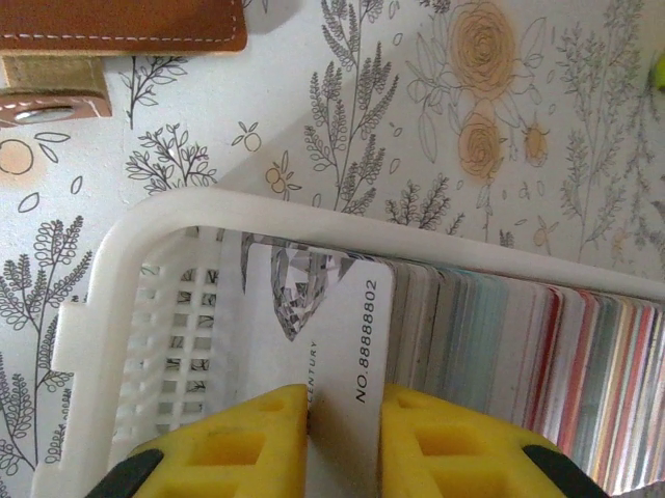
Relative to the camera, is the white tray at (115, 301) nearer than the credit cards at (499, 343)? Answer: Yep
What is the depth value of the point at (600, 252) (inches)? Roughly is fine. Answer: 10 in
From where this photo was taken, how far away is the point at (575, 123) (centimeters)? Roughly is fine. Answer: 21 cm
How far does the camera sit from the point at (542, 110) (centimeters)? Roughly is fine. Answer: 20 cm
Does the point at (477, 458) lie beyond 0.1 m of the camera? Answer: Nope
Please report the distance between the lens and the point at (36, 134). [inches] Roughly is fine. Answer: 4 in
